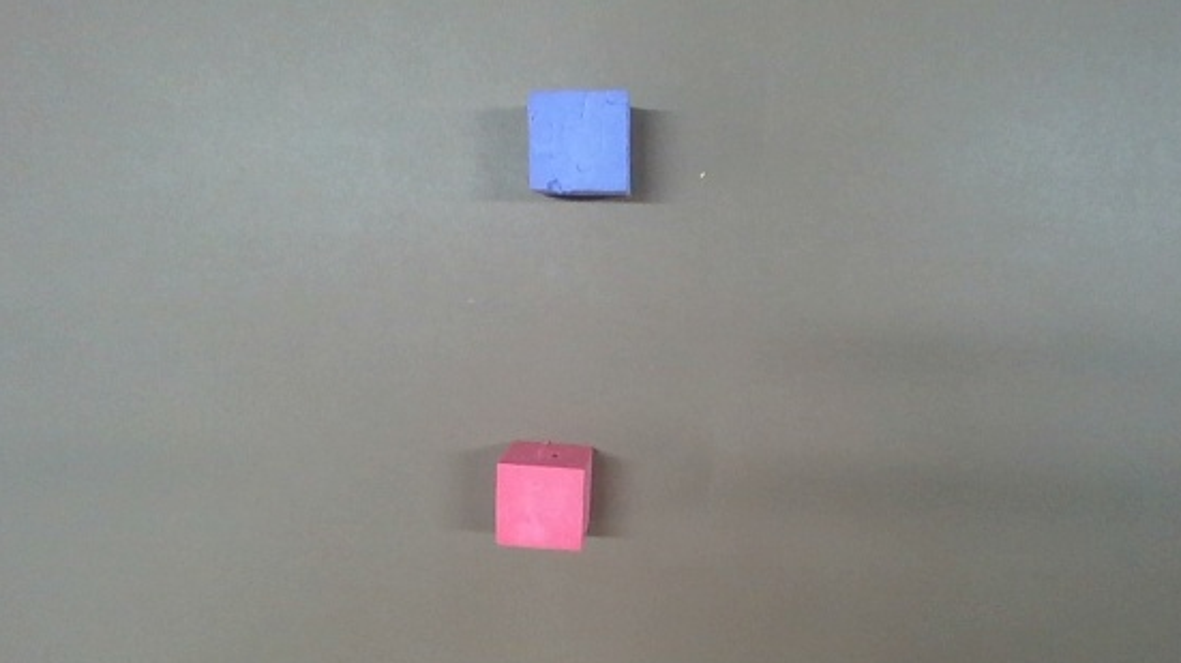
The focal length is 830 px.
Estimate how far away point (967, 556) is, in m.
0.620
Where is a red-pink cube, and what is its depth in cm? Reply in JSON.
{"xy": [543, 477], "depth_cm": 56.3}
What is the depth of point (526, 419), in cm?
61.3
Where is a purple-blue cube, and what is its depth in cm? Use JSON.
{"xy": [577, 127], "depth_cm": 50.8}
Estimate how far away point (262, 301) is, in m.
0.602
